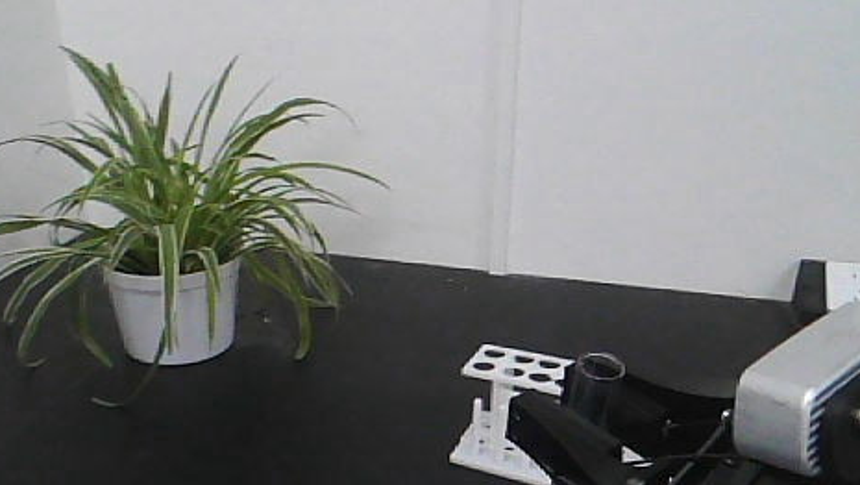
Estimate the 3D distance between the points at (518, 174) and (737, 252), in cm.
33.5
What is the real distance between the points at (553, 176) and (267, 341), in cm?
48.5
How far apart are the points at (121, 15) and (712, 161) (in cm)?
91.0
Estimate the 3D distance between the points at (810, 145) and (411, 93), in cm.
55.4
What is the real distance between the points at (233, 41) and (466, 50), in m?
0.355
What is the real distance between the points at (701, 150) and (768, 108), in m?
0.099
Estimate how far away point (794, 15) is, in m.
1.171
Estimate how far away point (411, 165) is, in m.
1.373
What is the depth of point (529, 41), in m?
1.256
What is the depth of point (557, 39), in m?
1.248
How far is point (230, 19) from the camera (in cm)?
135.3
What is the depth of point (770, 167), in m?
1.262
